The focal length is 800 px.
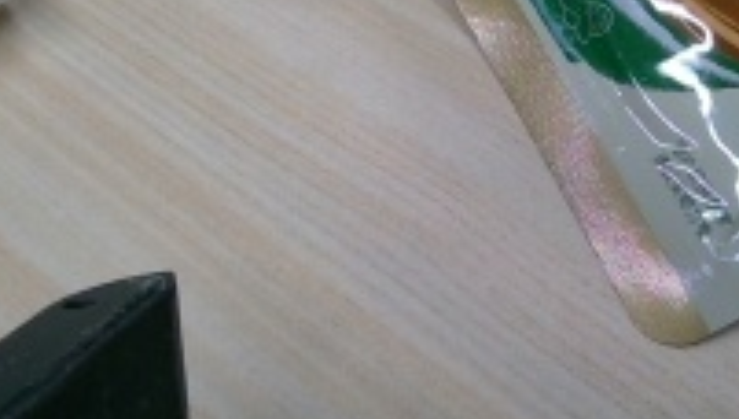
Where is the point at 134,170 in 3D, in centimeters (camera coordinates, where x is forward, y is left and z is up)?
(15.2, 4.1, 0.7)

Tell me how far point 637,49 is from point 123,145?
0.312 ft

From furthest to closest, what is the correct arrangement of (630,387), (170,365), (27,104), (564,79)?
1. (27,104)
2. (564,79)
3. (630,387)
4. (170,365)

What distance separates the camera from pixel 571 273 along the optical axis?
0.126 meters

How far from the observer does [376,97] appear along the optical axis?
0.497ft

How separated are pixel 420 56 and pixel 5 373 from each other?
0.345 feet

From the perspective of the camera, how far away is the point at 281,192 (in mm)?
144

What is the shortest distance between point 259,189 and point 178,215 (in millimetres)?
14

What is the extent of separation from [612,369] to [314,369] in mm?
46

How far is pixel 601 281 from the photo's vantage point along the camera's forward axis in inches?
4.92

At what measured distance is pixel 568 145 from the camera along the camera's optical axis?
0.450 feet

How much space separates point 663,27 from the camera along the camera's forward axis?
5.46 inches

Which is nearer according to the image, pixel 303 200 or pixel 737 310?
pixel 737 310

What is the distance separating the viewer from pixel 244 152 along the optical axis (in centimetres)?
15.0

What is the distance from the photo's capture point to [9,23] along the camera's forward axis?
0.176 meters

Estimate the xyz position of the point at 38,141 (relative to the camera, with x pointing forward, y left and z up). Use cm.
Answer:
(15.8, 6.0, 1.2)

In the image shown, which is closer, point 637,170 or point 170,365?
point 170,365

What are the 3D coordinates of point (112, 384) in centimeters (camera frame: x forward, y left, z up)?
(7.2, 2.2, -1.5)

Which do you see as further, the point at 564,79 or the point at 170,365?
the point at 564,79

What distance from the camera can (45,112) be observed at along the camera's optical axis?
162 mm

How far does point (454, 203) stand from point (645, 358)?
41 mm

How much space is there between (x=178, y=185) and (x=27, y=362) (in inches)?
3.25

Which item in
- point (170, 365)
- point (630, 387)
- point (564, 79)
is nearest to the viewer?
point (170, 365)
